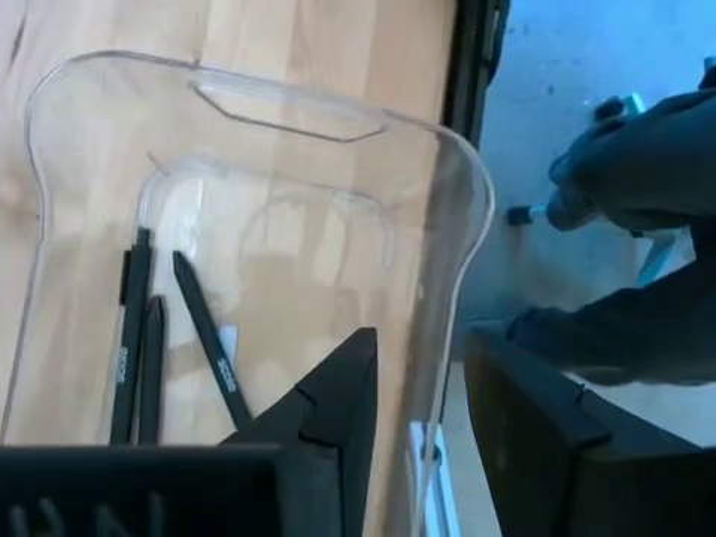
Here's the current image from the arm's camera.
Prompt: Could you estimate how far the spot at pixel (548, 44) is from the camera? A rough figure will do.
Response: Maybe 119 centimeters.

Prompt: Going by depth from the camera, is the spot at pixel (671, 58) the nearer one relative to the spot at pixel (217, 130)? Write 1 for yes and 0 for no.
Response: 0

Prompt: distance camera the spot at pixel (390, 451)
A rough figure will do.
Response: The spot at pixel (390, 451) sits about 30 centimeters away.

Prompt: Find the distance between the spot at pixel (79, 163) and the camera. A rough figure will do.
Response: I'd estimate 26 centimeters.

